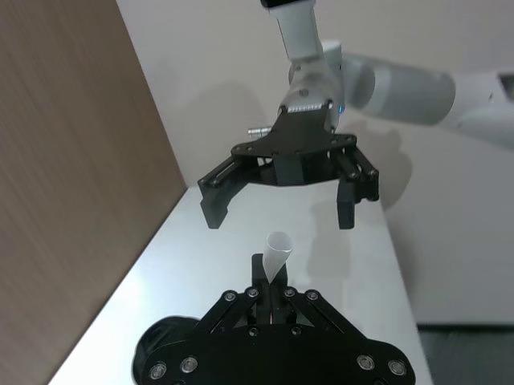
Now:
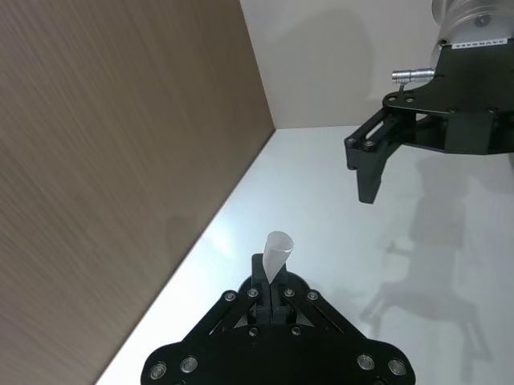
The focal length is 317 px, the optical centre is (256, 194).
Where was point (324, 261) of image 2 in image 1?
hidden
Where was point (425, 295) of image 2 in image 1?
hidden
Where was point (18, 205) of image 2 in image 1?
out of view
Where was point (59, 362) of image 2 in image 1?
out of view
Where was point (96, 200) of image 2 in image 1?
out of view
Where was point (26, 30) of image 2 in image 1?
out of view
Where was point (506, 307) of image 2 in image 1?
hidden
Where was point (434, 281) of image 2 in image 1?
hidden
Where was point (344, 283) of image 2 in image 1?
hidden
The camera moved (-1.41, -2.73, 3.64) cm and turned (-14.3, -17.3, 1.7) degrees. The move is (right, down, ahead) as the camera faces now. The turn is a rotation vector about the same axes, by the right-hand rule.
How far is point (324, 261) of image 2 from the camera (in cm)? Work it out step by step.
In image 1: hidden, so can't triangulate
Depth ≈ 48.2 cm
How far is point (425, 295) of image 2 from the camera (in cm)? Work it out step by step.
In image 1: hidden, so can't triangulate
Depth ≈ 39.0 cm
